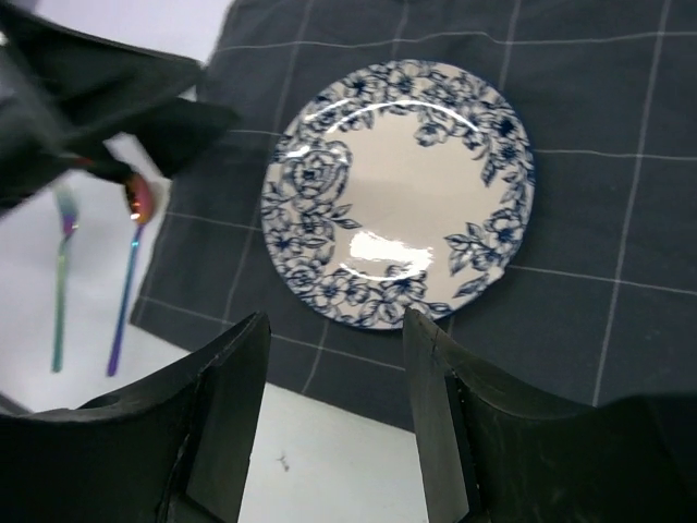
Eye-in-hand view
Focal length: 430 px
Figure out whether the cloth located at (589, 315) lies left or right of the hand.
a. left b. right
b. right
tool tip to the spoon located at (138, 196), distance please
a. 36.1 cm b. 17.5 cm
a. 36.1 cm
How far away along the pointing direction is the cloth located at (589, 315) from the gripper fingertips?
a. 13.0 cm b. 7.1 cm
b. 7.1 cm
Along the approach direction, how far is the plate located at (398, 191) past the fingertips?
a. 10.4 cm b. 54.1 cm c. 18.1 cm d. 31.3 cm
c. 18.1 cm
Looking at the image, does the plate sit to the right of the end effector?
a. No b. Yes
b. Yes
